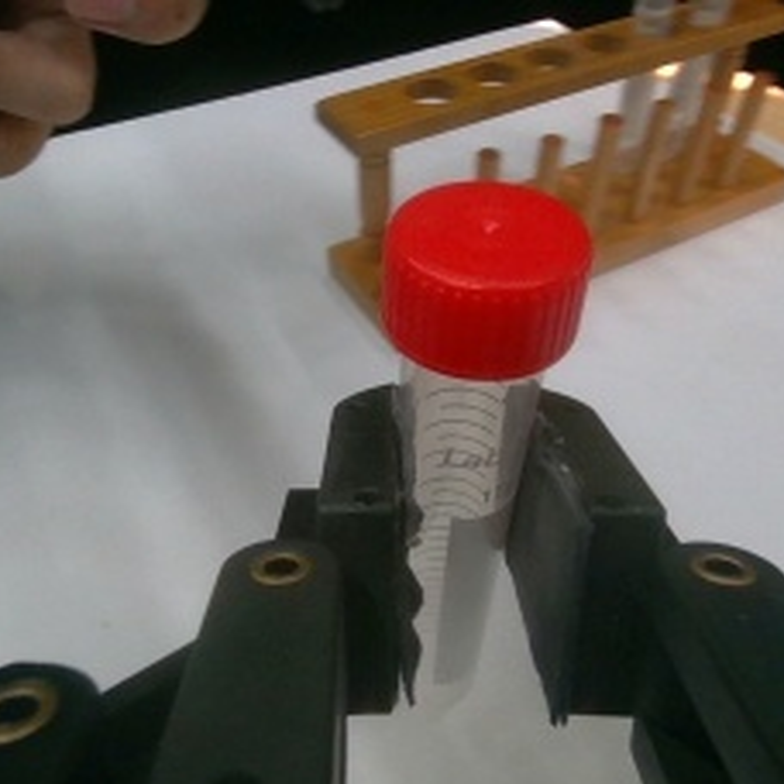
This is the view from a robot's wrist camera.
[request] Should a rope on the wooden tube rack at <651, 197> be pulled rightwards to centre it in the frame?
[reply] No
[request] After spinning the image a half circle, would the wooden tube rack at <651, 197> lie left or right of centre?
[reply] Left
